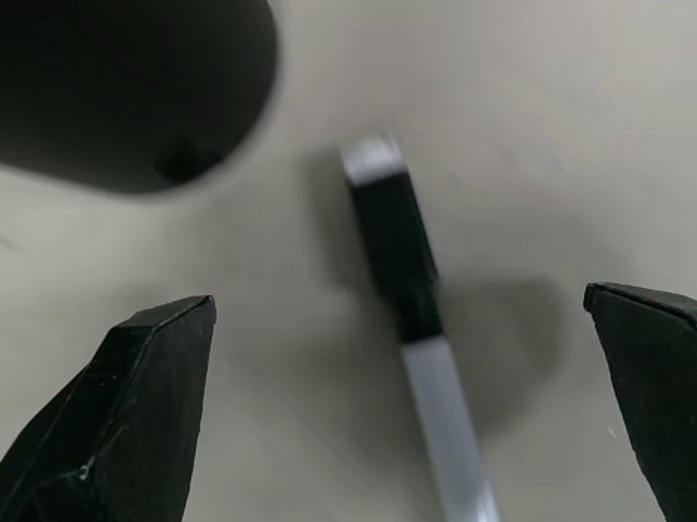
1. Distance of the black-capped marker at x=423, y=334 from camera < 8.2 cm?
No
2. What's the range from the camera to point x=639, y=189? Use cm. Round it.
11
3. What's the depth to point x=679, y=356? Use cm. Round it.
8
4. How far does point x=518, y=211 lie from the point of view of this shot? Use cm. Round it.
12
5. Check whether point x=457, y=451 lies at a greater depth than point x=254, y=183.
No
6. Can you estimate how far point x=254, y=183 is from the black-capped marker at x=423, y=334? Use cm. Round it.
5
